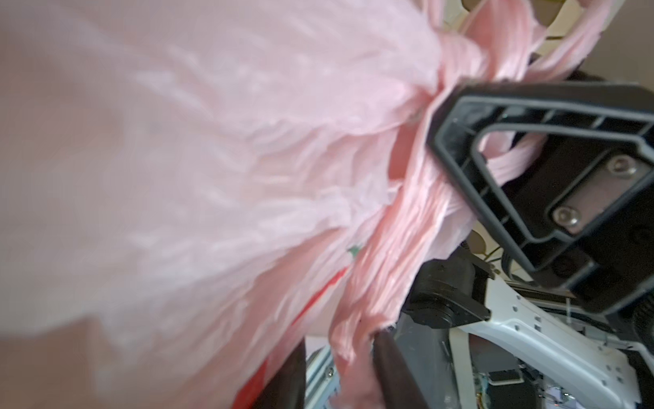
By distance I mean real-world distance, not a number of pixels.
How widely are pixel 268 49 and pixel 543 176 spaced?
102mm

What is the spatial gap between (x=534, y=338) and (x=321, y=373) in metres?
0.234

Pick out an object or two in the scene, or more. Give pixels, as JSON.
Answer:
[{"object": "pink plastic bag", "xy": [166, 163]}]

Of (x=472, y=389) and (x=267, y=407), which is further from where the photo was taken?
(x=472, y=389)

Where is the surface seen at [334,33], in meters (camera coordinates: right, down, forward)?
(0.001, -0.027, 0.045)

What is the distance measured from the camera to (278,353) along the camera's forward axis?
0.066m

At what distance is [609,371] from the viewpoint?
0.280m

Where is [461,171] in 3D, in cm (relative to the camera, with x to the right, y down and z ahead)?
(4.0, -0.9, 7.6)

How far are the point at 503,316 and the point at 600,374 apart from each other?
4.78 inches

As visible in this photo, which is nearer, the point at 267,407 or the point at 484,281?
the point at 267,407

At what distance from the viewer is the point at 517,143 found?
0.293 feet

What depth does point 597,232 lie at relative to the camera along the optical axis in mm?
91

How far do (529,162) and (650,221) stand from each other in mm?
39

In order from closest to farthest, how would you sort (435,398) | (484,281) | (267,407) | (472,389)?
(267,407) < (484,281) < (435,398) < (472,389)

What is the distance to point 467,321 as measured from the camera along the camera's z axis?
275mm

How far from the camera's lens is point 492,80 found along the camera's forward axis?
72mm

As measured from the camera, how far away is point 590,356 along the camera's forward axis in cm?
28.2

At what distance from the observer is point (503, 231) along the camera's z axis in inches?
3.58
